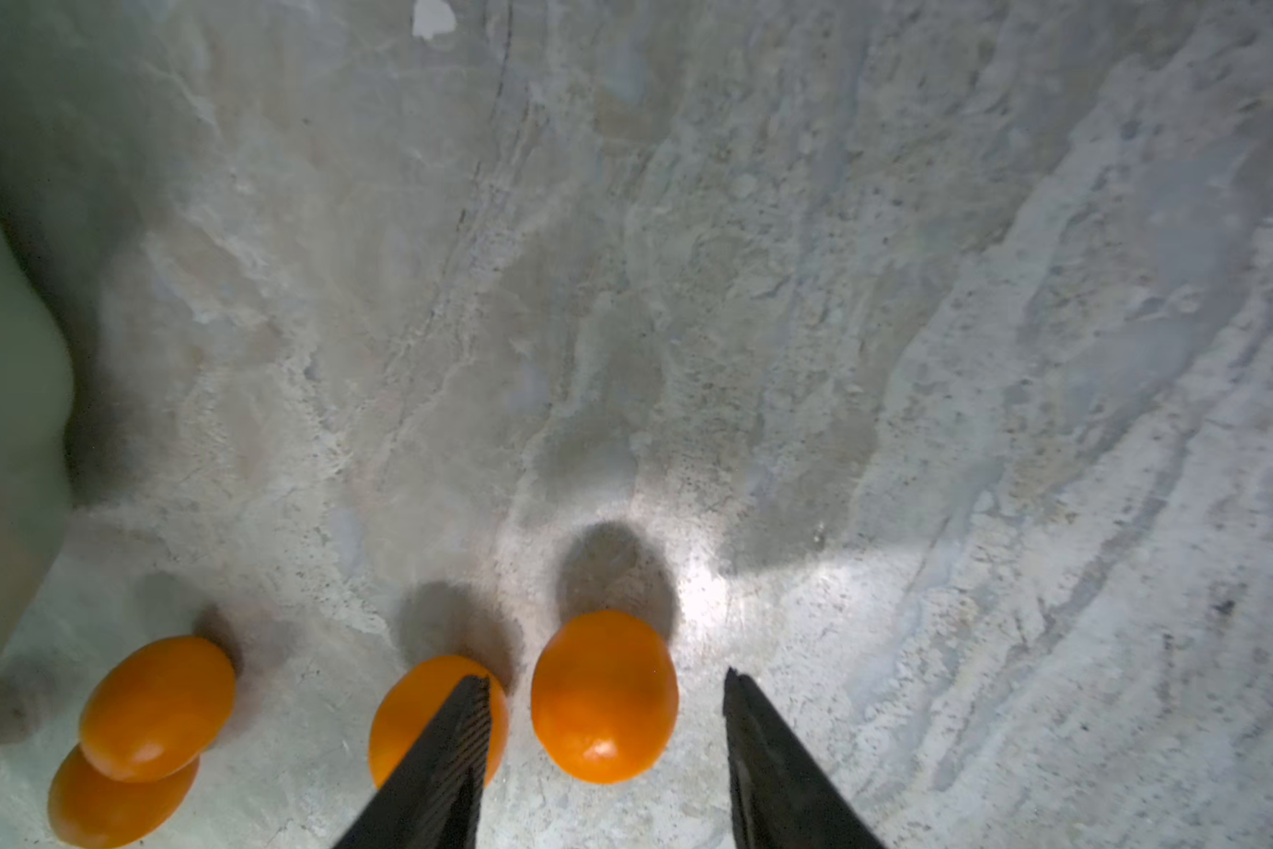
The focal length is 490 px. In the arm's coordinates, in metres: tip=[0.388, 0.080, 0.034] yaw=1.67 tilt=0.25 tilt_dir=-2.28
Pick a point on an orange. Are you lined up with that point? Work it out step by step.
Orange: at (604, 691)
Going straight down, the gripper lands at: (599, 690)
Error right in the picture ~ 0.001 m
Error up in the picture ~ 0.000 m
Picture right, in the arm's axes = (cos(yaw), sin(yaw)) = (cos(1.67), sin(1.67)) = (-0.099, 0.995)
Picture up, in the arm's axes = (-sin(yaw), cos(yaw)) = (-0.995, -0.099)
Move = error right * picture right + error up * picture up = 0.001 * (-0.099, 0.995) + 0.000 * (-0.995, -0.099) = (0.000, 0.001) m
New position = tip + move = (0.388, 0.080) + (0.000, 0.001) = (0.388, 0.081) m
Length of the move = sqrt(0.000**2 + 0.001**2) = 0.001 m
Lined up (within 0.02 m)? 0.001 < 0.02, so yes
